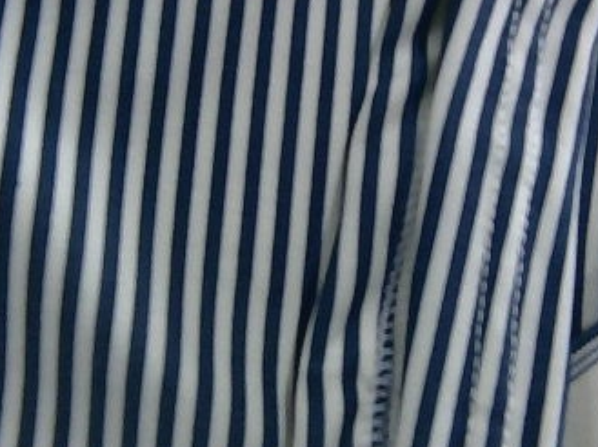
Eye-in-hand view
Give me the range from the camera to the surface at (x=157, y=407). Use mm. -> 148
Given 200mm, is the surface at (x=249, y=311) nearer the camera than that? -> yes
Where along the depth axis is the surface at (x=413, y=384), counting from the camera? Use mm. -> 148
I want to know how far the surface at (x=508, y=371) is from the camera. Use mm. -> 150
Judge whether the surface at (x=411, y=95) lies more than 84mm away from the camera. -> yes
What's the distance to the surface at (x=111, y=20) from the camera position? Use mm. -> 153
